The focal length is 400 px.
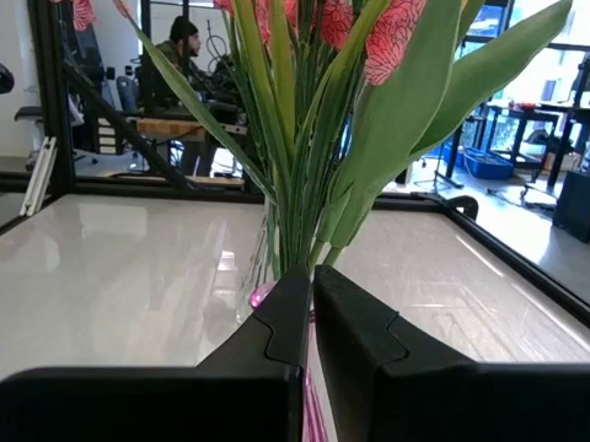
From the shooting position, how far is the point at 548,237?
3242 millimetres

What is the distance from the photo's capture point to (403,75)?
12.0 cm

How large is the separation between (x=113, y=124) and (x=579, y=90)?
421.6 centimetres

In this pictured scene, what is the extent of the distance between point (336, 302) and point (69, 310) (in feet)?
1.366

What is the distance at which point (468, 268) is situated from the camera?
0.577m

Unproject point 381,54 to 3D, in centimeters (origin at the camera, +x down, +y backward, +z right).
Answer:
(-4.9, -11.8, 2.6)

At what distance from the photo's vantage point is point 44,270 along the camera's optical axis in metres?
0.480

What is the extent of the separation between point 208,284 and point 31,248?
266 mm

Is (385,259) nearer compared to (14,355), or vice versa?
(14,355)

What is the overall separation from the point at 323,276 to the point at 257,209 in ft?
2.170

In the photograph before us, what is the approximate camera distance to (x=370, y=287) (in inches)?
19.78

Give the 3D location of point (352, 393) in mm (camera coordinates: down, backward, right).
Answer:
(32, -74, 11)

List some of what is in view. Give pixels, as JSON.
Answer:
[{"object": "green stems", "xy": [301, 184]}]

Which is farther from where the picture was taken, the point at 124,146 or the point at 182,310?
the point at 124,146

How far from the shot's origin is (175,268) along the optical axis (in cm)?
51.2

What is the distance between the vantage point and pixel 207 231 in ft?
2.079

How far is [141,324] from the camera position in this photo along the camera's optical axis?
397mm

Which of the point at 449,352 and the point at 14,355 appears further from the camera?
the point at 14,355
